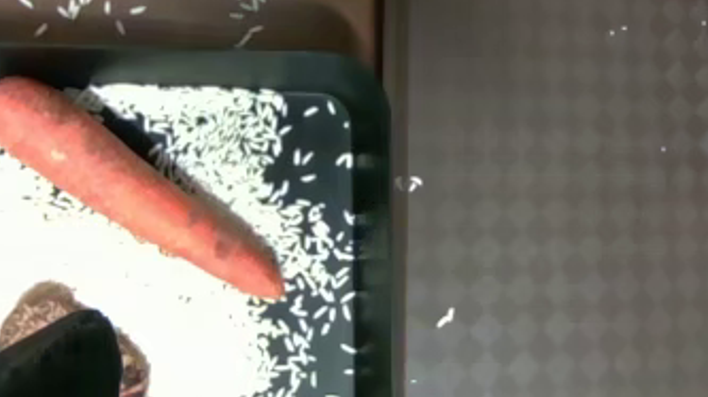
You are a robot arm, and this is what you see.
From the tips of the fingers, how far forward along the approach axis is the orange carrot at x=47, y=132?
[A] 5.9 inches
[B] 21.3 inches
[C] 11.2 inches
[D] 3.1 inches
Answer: A
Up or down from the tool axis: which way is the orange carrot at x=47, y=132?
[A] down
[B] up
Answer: A
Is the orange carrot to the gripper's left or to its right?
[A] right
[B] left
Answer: B
